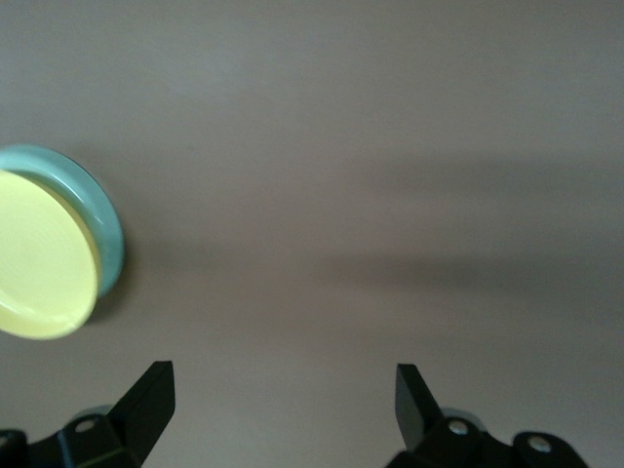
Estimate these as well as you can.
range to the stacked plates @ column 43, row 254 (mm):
384
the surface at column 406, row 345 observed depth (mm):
395
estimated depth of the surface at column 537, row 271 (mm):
353
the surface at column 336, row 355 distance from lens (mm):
410
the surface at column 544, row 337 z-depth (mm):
372
